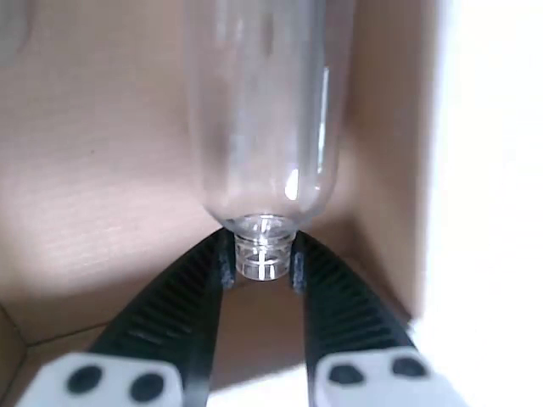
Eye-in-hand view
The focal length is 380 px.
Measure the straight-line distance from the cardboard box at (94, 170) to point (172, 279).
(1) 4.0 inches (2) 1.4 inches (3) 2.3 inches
3
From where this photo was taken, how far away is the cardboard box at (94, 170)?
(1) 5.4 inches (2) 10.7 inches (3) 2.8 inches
1
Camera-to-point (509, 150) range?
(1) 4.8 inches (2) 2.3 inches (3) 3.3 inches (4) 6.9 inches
4
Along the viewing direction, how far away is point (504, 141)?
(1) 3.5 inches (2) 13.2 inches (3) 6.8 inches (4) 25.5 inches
3
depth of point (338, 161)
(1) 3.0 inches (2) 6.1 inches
2
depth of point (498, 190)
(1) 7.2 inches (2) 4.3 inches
1
